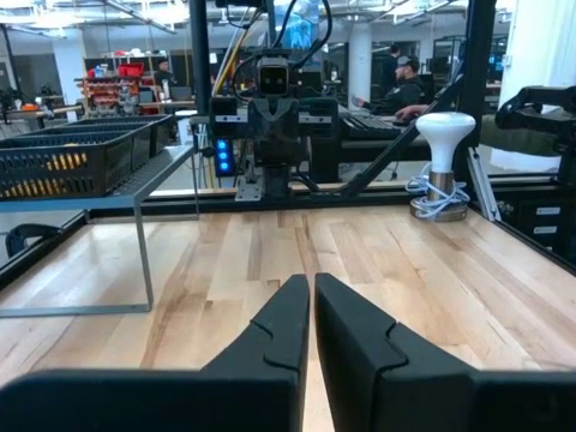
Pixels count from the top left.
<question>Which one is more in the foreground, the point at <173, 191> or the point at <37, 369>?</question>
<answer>The point at <37, 369></answer>
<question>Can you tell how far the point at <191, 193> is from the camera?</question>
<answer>0.802 m</answer>
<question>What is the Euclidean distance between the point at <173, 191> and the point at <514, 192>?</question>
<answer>0.685 m</answer>
